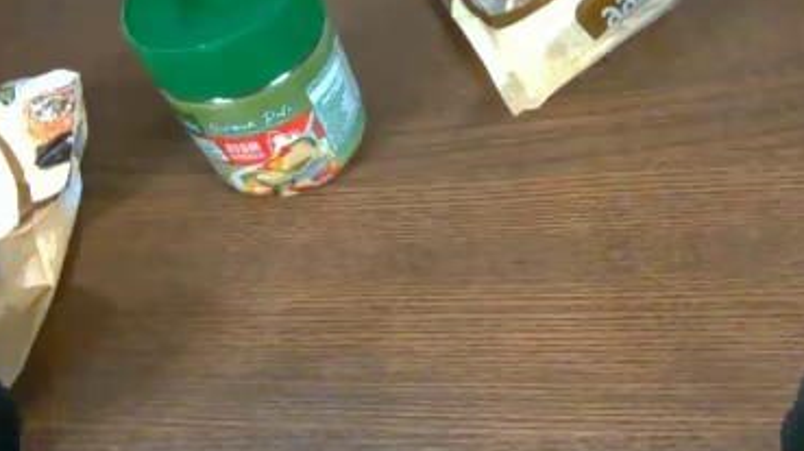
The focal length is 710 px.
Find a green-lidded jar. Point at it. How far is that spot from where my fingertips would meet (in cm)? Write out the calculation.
Where the fingertips would meet: pixel (426, 418), depth ≈ 9.5 cm
Green-lidded jar: pixel (225, 22), depth ≈ 22.8 cm
Forward = object depth − fingertip depth = 22.8 − 9.5 = 13.3 cm
Right of the fingertips ≈ -6.6 cm
Down from the fingertips ≈ -8.0 cm
Straight-line distance = √(forward² + right² + down²) = √(13.3² + (-6.6)² + (-8.0)²) = 16.9 cm
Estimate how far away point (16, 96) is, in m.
0.29
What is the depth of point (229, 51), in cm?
22.4
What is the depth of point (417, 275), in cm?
25.2
